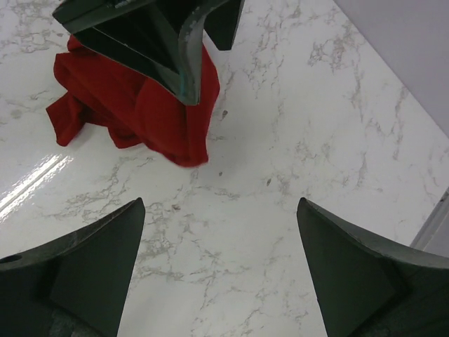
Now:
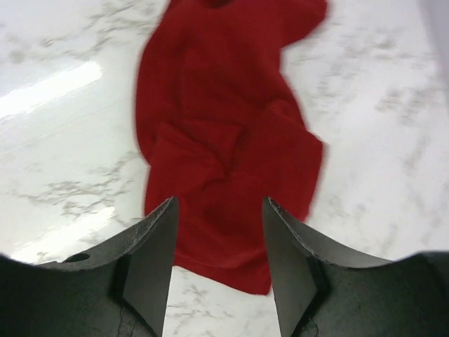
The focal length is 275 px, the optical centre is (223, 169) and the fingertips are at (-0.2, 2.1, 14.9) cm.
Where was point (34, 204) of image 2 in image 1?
[59, 219]
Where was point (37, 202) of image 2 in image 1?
[61, 217]
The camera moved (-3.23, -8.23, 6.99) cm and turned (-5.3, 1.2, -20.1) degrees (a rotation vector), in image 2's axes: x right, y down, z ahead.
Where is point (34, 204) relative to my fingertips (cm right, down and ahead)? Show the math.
Same point in image 1: (59, 219)
Lens distortion: small
Corrected for the turn = (59, 219) rotated by (5.3, -1.2, 20.1) degrees = (49, 133)
Parallax in y = 133 - 204 = -71 px
Pixels from centre = 133 - 169 = -36 px
Depth = (focal length × move down - pixels from centre × move ahead) / parallax = (275 × (-8.23) - (-36) × 6.99) / (-71) = (-2263.25 - (-251.64)) / (-71) = -2011.61 / (-71) = 28.3 cm
Right of the camera ≈ -19.7 cm
Down from the camera ≈ 3.7 cm
From the fingertips = (right, down, depth) - fingertips = (-19.7, 3.7, 28.3) - (-0.2, 2.1, 14.9) = (-19.5, 1.6, 13.4) cm
Between the fingers? no
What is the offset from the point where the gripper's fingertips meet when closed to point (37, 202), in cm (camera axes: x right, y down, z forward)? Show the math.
Same point in image 1: (61, 217)
Lens distortion: small
Corrected for the turn = (61, 217) rotated by (5.3, -1.2, 20.1) degrees = (51, 132)
Parallax in y = 132 - 202 = -70 px
Pixels from centre = 132 - 169 = -37 px
Depth = (focal length × move down - pixels from centre × move ahead) / parallax = (275 × (-8.23) - (-37) × 6.99) / (-70) = (-2263.25 - (-258.63)) / (-70) = -2004.62 / (-70) = 28.6 cm
Right of the camera ≈ -19.6 cm
Down from the camera ≈ 3.5 cm
From the fingertips = (right, down, depth) - fingertips = (-19.6, 3.5, 28.6) - (-0.2, 2.1, 14.9) = (-19.4, 1.4, 13.7) cm
Between the fingers? no
